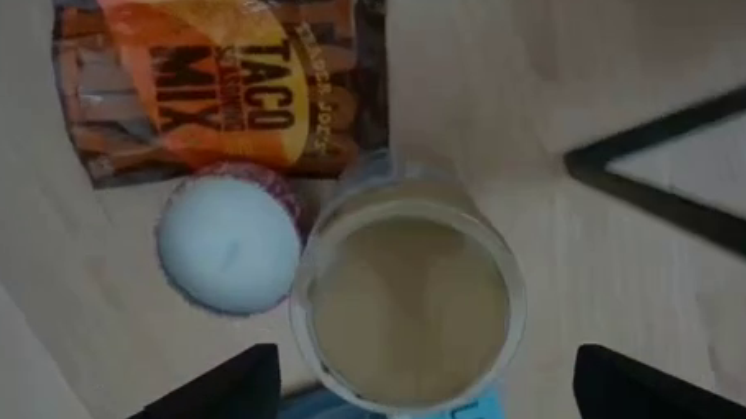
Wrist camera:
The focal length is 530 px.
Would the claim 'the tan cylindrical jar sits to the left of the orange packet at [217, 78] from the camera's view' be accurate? no
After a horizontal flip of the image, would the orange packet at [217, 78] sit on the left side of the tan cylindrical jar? no
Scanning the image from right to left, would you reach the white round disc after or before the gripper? after
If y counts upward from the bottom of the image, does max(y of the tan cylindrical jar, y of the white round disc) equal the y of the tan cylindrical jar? no
